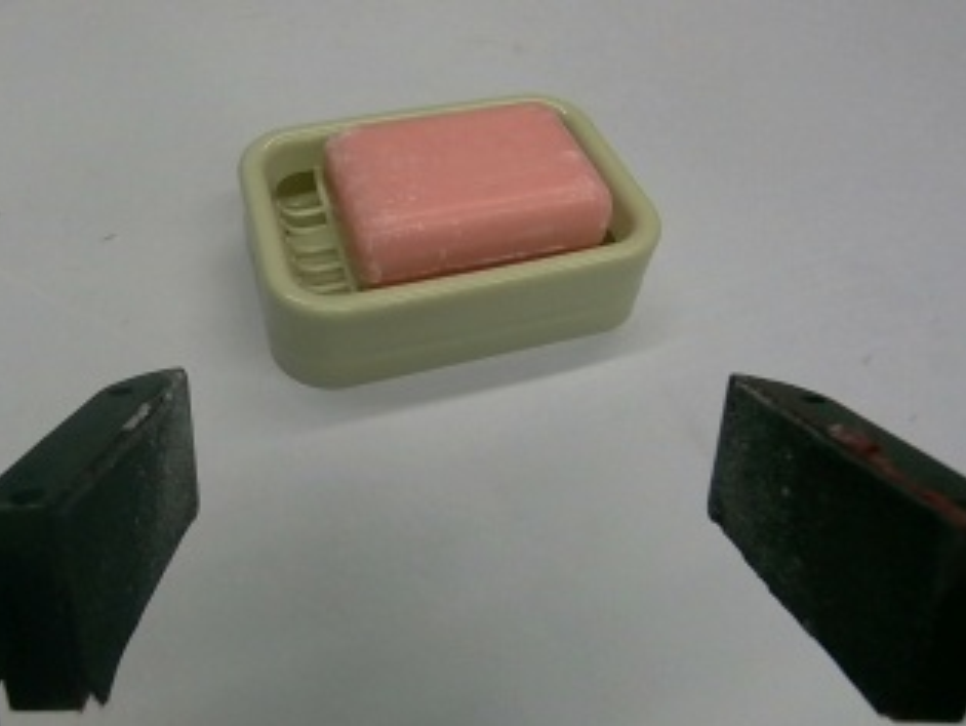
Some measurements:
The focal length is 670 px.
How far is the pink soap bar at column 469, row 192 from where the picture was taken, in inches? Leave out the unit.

7.4

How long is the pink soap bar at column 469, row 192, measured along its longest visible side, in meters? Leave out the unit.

0.078

